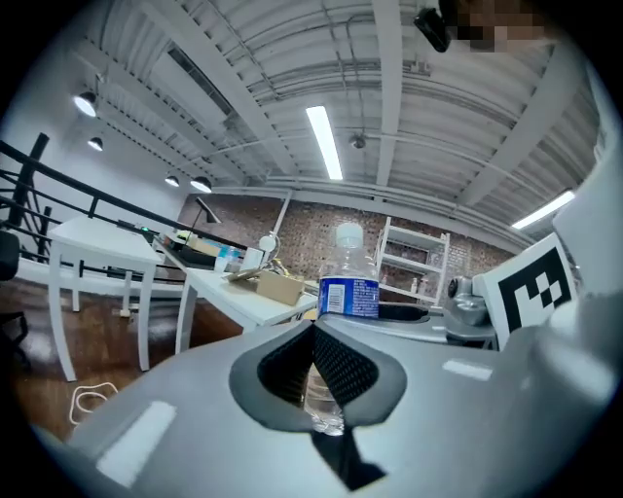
- What's the distance from my viewpoint to the bottle at column 349, row 291 in centimeters? Leave out the unit.
= 13
- Estimate the distance from the camera to pixel column 331, row 155. Use centimeters. Leave out the unit.
= 164
- Measure how far pixel column 331, row 155 and the bottle at column 349, row 291 are from each other. Use centimeters. Leave out the unit.
= 195
- In this image, is pixel column 226, row 251 over 85 cm away from the camera? (yes/no)
= yes
- depth of pixel column 388, row 124
Use centimeters. Leave out the unit.
= 118
- What depth would a depth sensor at the camera report for pixel column 293, row 252 in centimeters? Leave out the unit.
= 303
